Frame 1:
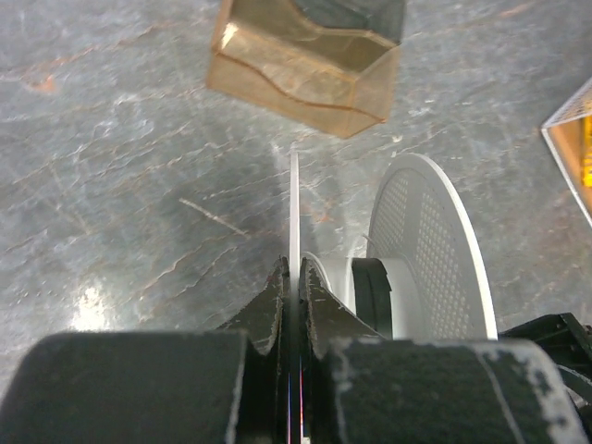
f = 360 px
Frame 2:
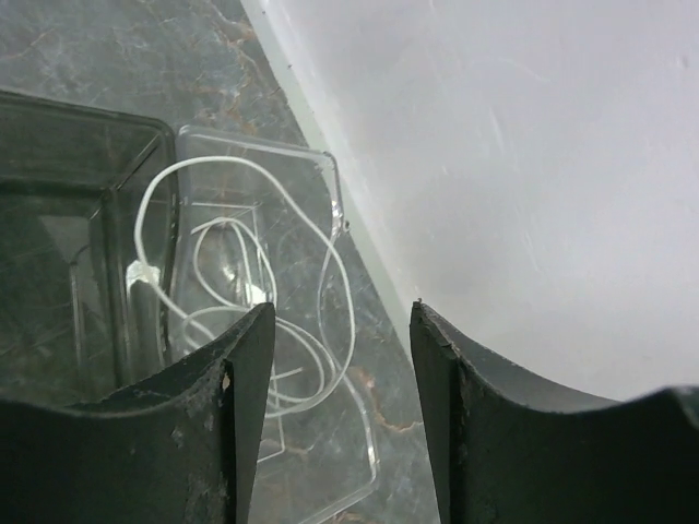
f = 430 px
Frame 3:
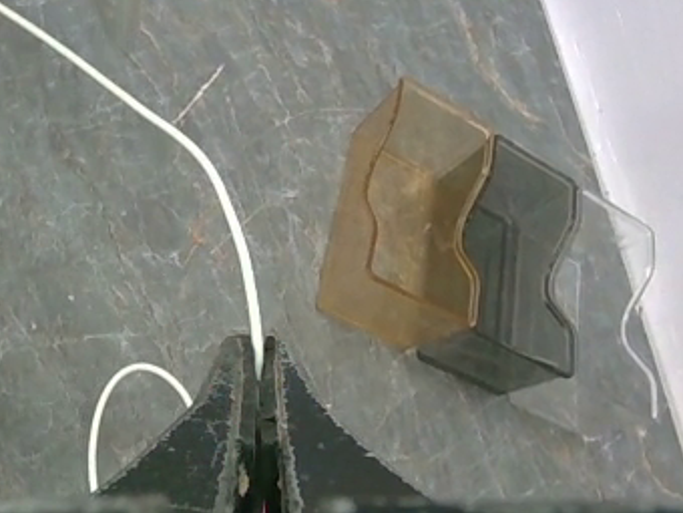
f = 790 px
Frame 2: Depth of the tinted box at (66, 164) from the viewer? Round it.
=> 17 cm
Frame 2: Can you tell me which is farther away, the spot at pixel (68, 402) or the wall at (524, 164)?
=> the wall at (524, 164)
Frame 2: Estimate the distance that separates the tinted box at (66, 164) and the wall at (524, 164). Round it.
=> 23 cm
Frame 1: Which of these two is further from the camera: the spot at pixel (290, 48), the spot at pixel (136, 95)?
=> the spot at pixel (290, 48)
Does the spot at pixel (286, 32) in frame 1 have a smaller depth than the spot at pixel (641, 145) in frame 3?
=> yes
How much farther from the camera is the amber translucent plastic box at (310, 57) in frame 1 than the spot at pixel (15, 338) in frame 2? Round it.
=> 20 cm
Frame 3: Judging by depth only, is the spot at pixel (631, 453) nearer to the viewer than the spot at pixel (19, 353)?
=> no
